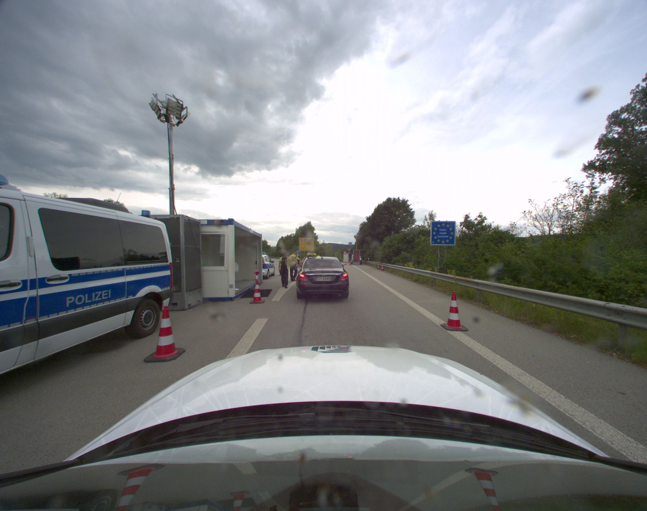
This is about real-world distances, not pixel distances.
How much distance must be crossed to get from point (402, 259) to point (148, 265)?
69.4 ft

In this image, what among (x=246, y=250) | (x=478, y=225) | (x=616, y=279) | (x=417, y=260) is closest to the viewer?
(x=616, y=279)

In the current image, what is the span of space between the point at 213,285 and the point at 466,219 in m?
15.3

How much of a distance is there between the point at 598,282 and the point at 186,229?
1120cm

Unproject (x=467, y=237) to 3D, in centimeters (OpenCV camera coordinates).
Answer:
(1036, -123, 1804)

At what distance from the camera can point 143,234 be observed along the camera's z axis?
4871 millimetres

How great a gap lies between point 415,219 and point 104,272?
152 feet

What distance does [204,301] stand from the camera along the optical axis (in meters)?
8.20

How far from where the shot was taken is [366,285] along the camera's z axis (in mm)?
12457

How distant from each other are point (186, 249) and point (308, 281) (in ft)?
12.2

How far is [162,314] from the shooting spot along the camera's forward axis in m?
3.73

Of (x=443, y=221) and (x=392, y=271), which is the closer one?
(x=443, y=221)

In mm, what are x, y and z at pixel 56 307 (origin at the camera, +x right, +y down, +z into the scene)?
(-3416, 658, 3042)

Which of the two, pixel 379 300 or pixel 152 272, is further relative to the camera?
pixel 379 300

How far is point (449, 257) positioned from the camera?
54.9 ft

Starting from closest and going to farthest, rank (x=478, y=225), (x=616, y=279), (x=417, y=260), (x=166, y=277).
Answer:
1. (x=166, y=277)
2. (x=616, y=279)
3. (x=478, y=225)
4. (x=417, y=260)

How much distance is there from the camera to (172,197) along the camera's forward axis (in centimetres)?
734

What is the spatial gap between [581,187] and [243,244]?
16.4 meters

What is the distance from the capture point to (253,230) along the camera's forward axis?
11.8 meters

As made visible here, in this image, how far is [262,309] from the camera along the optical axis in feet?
22.3

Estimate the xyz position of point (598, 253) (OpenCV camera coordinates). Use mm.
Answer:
(8193, -14, 7330)

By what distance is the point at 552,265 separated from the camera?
26.0 feet

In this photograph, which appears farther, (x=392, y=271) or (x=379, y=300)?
(x=392, y=271)
